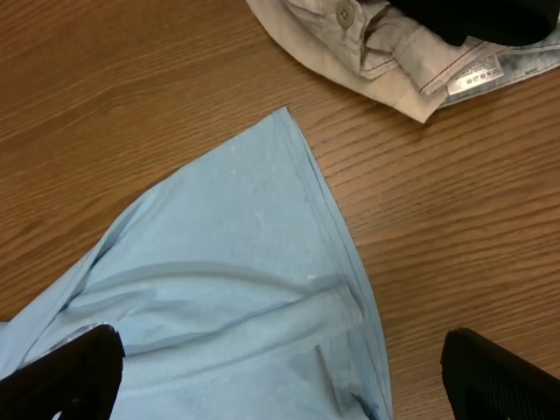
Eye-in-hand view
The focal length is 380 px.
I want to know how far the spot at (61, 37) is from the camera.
39.4 cm
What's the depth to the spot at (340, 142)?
34.1 cm
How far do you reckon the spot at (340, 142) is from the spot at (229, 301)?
17.6 cm
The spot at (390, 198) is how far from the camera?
33.1 cm
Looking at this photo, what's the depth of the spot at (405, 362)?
32.1 cm
